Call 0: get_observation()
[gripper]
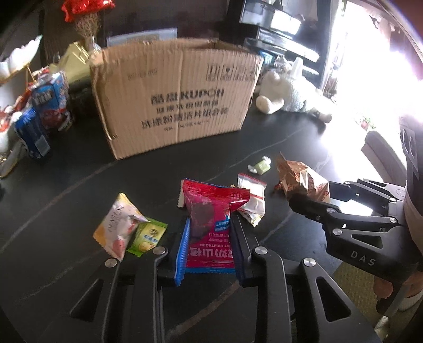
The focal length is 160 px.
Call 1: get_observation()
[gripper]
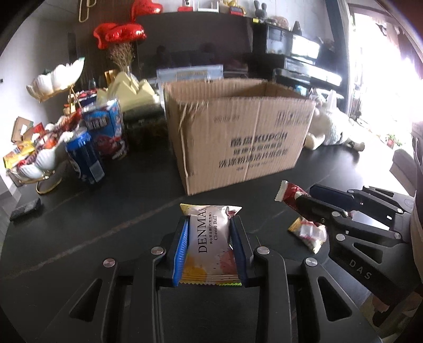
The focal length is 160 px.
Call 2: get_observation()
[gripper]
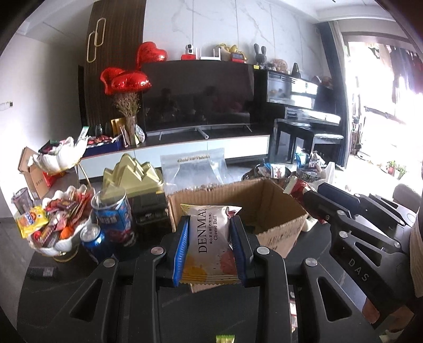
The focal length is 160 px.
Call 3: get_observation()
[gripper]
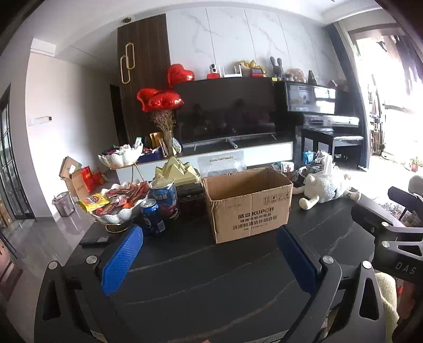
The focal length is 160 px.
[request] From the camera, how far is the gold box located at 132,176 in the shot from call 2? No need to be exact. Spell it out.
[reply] Forty-three centimetres.
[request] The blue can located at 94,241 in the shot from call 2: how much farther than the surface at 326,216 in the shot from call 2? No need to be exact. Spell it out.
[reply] Fourteen centimetres.
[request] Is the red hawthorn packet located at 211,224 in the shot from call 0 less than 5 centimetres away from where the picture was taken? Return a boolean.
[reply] False
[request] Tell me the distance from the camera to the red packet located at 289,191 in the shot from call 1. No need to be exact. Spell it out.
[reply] Sixteen centimetres.
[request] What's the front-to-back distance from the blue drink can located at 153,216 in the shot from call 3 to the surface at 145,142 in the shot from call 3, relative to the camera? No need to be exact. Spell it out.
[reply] One hundred twenty-nine centimetres.
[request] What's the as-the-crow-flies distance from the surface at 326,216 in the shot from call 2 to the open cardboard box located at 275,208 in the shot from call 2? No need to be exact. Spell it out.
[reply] Twenty-five centimetres.
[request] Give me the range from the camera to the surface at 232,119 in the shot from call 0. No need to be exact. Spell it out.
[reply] Twenty-seven centimetres.
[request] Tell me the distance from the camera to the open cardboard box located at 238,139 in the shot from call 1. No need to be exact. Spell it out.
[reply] Twenty-one centimetres.
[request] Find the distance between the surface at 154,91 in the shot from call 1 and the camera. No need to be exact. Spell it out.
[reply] Forty centimetres.
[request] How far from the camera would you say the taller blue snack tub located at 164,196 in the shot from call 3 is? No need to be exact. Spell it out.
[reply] Fifty-three centimetres.
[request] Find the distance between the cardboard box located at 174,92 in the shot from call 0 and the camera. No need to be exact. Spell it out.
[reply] Eighteen centimetres.
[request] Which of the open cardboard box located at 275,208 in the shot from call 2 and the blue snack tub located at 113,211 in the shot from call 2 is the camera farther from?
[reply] The open cardboard box.
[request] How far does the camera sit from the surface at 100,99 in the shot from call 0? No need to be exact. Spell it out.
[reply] Thirteen centimetres.
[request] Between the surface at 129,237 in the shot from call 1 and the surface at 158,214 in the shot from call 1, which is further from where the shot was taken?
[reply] The surface at 158,214 in the shot from call 1.
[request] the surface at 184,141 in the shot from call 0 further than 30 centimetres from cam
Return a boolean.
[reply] False
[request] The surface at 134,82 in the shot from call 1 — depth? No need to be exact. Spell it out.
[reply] Thirty-six centimetres.
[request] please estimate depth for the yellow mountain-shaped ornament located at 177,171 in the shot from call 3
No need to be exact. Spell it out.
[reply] Sixty-five centimetres.
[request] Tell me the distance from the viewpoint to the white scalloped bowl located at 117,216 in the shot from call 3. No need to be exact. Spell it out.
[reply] Forty-six centimetres.
